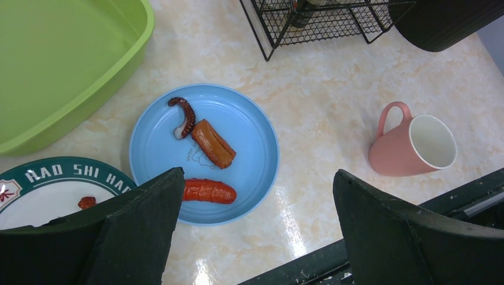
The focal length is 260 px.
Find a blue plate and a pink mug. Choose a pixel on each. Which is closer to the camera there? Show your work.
Blue plate: pixel (236, 118), depth ~ 39.3 cm
Pink mug: pixel (413, 151), depth ~ 34.3 cm
Comparison: 34.3 < 39.3
Answer: pink mug
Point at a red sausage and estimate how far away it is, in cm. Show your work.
Pixel: (205, 190)
Edge pixels: (209, 201), (211, 180)
Span in pixels = sqrt((211 - 209)**2 + (201 - 180)**2) = 21 px
Actual span ~ 2.7 cm
Depth = focal length * actual span / span in pixels = 260 * 2.7 / 21 = 33.4 cm
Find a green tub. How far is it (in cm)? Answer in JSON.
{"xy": [72, 41], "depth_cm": 36.6}
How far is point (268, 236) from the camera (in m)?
0.357
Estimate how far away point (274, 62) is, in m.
0.456
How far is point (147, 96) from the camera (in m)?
0.374
